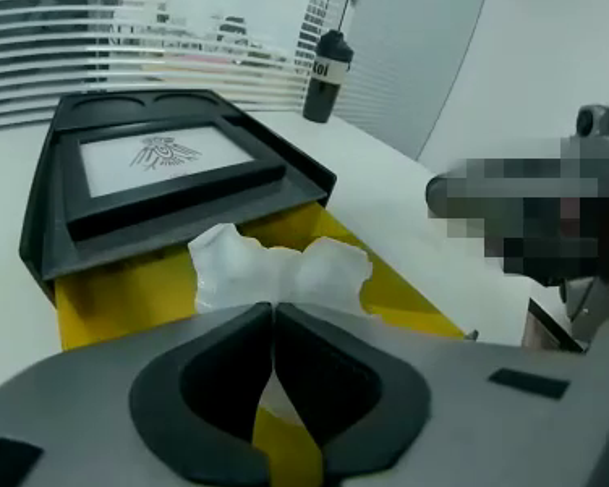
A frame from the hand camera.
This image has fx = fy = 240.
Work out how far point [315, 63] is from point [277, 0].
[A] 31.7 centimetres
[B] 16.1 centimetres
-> B
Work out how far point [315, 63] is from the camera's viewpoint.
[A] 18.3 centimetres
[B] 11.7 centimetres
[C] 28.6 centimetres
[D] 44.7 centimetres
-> D
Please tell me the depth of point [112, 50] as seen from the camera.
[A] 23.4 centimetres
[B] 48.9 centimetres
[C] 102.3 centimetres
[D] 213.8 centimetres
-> A
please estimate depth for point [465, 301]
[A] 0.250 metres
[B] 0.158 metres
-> A
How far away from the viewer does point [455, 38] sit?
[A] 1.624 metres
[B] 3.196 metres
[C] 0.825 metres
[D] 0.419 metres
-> C
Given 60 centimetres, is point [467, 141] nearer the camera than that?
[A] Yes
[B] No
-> B
